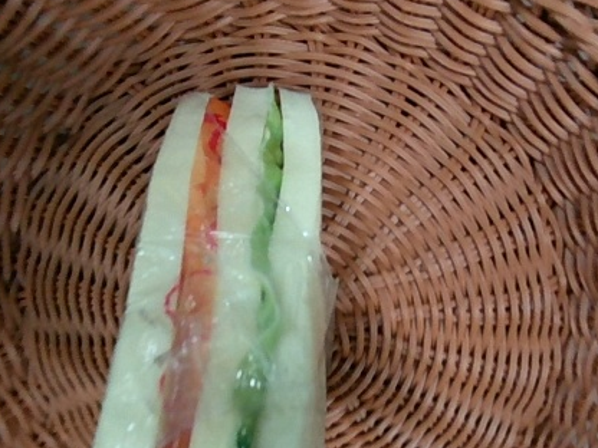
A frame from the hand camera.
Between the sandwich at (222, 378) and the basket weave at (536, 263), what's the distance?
About 5.3 inches
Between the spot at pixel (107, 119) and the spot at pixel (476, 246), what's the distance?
About 5.9 inches
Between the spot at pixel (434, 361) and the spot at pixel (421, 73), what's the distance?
About 4.4 inches
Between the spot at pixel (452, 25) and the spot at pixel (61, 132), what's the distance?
About 5.9 inches
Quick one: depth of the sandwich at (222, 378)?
About 5.3 inches
